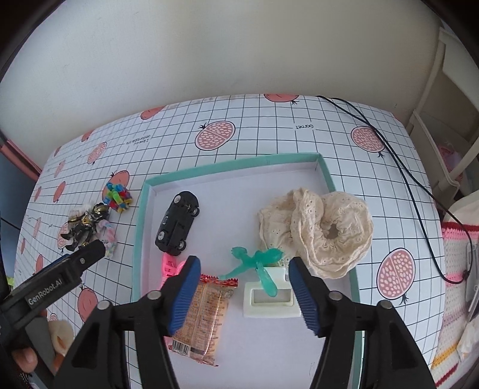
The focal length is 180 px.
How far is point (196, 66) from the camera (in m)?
0.307
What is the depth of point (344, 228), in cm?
13.9
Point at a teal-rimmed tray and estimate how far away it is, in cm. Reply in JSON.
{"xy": [142, 209], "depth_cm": 21.0}
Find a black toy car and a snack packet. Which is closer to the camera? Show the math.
Black toy car: pixel (177, 221), depth ≈ 19.3 cm
Snack packet: pixel (207, 317), depth ≈ 14.9 cm
Comparison: 14.9 < 19.3
Closer: snack packet
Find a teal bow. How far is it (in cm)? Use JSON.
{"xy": [260, 261], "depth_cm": 15.5}
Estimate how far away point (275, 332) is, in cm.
15.6
